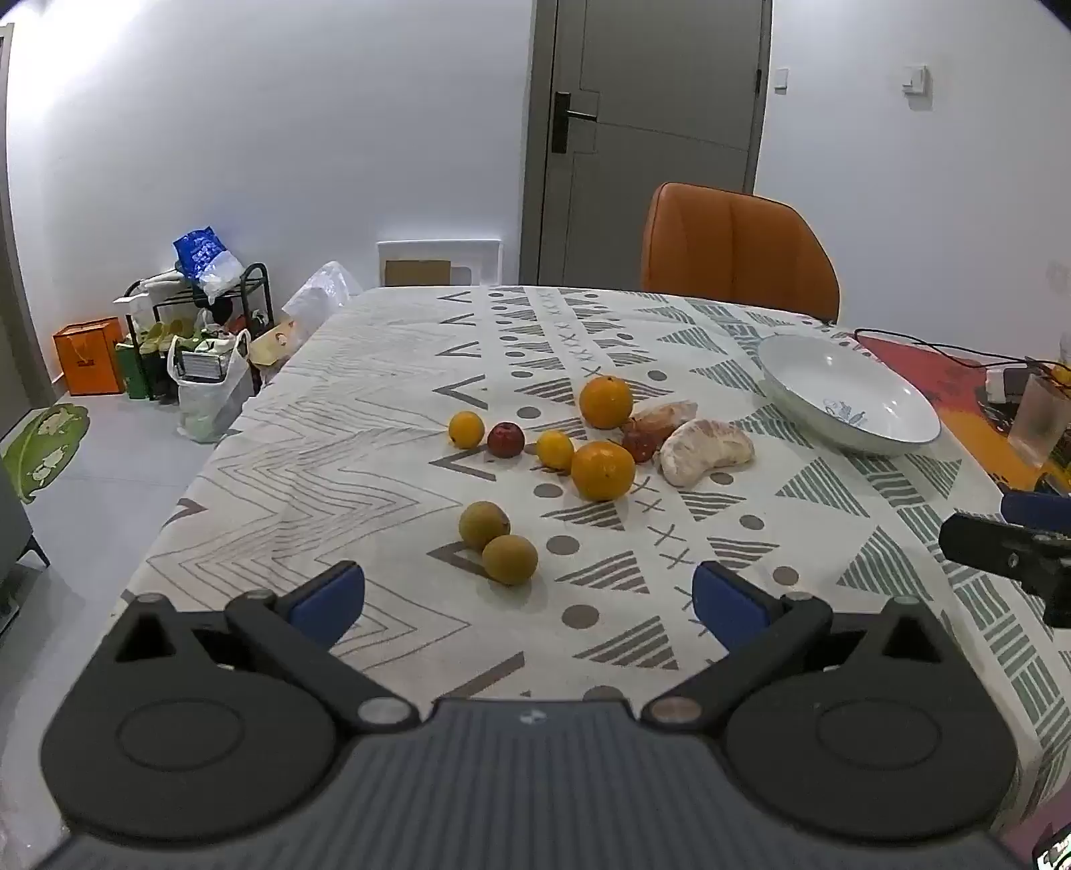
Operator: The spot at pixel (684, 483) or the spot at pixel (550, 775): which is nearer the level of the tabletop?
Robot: spot at pixel (684, 483)
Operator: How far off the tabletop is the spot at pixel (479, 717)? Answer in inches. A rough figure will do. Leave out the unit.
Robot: 5
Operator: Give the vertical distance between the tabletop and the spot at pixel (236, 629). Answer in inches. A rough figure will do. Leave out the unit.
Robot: 5
